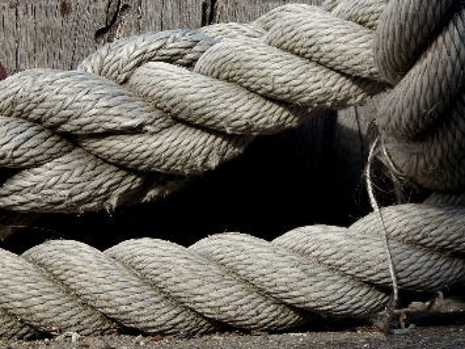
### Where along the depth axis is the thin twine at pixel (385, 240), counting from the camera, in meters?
0.734 meters

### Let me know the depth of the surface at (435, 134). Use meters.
0.710 meters

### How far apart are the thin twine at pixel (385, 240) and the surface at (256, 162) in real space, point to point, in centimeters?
13.5 centimeters

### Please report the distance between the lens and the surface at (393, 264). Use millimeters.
732 millimeters

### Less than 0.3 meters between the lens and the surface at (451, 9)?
no

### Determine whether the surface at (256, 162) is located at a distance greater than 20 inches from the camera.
yes

